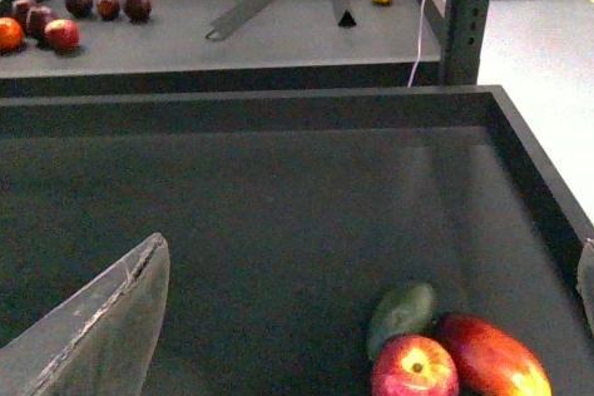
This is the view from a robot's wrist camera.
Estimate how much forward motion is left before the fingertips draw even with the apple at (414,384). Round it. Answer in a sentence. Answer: Counting only the direction the gripper points, the apple at (414,384) is ahead of the jaw tips by 19 cm.
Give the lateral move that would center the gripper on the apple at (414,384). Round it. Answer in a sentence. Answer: Measured left/right from the fingertips, the apple at (414,384) sits 6 cm to the right.
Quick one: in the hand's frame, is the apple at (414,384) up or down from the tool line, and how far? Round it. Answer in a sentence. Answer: The gripper's vertical error to the apple at (414,384), expressed in its own frame, is 33 cm down.
